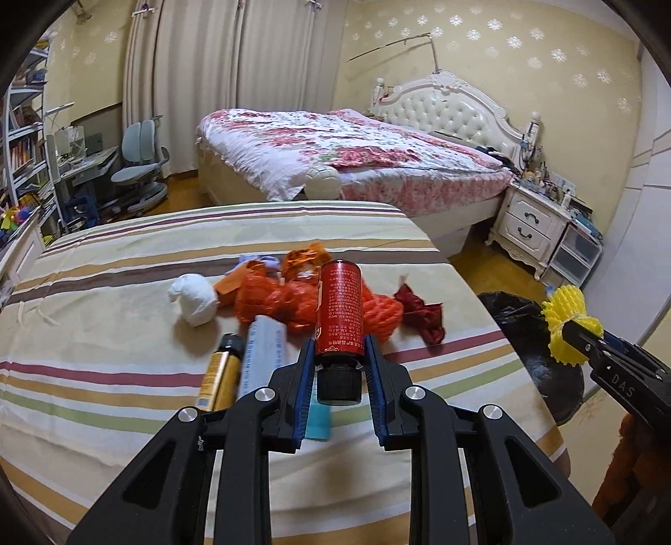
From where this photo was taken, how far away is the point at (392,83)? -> Roughly 88.4 inches.
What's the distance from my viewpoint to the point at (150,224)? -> Roughly 13.3 inches.
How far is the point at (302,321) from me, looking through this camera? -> Roughly 7.7 inches.
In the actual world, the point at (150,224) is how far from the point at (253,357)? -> Roughly 13.4 inches.
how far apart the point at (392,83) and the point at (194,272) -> Roughly 122.1 inches.
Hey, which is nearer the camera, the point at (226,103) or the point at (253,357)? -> The point at (253,357).
